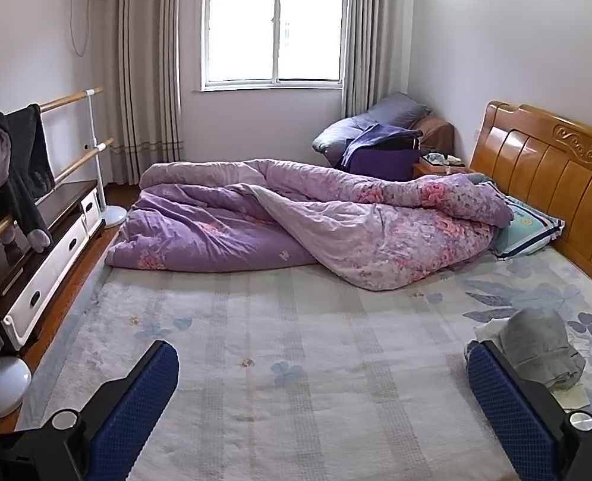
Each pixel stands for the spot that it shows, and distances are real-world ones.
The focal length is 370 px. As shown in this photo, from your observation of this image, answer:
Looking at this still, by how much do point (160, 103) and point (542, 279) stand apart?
3320 mm

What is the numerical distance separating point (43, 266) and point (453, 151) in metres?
2.984

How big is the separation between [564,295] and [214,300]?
129.3 cm

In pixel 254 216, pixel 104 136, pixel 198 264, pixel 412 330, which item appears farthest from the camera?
pixel 104 136

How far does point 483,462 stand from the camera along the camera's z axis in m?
0.619

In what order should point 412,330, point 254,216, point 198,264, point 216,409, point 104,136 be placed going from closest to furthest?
point 216,409
point 412,330
point 198,264
point 254,216
point 104,136

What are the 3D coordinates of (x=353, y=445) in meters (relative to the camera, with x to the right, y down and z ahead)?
(0.119, 0.443, 0.695)

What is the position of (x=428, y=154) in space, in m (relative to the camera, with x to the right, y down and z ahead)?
(1.007, -0.659, 2.605)

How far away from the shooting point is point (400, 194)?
4.728 ft

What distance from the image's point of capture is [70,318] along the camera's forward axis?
39.35 inches

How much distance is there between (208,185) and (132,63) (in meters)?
2.143

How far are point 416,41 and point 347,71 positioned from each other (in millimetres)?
788

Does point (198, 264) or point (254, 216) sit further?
point (254, 216)

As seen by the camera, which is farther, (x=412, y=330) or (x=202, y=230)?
(x=202, y=230)

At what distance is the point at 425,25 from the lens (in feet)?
9.350

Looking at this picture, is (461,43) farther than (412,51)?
No

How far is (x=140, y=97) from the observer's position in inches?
121.17

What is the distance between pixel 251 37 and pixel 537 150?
2812 mm

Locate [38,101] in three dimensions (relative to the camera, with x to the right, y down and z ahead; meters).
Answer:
(-1.882, -0.989, 2.010)

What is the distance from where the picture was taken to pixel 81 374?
81.4 centimetres

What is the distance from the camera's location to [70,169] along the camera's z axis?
6.827ft

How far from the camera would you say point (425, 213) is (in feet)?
4.487

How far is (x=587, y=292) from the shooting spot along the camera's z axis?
1.100 m
